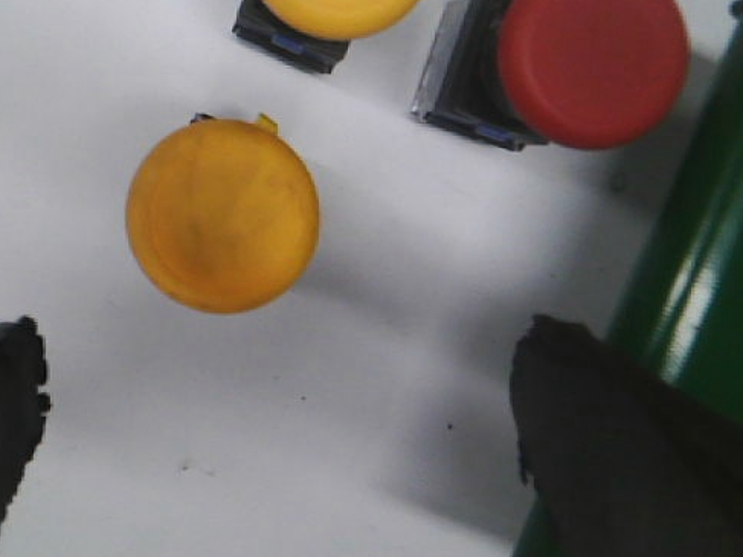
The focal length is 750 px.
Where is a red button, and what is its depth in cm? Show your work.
Location: (592, 34)
Endpoints: (509, 94), (678, 9)
Apparent size = √((678 - 509)² + (94 - 9)²) = 189 px
True size ≈ 3.7 cm
Distance = focal length · true size / apparent size = 750 · 3.7 / 189 = 14.7 cm
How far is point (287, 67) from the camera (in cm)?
22.1
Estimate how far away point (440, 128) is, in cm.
22.5
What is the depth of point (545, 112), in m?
0.149
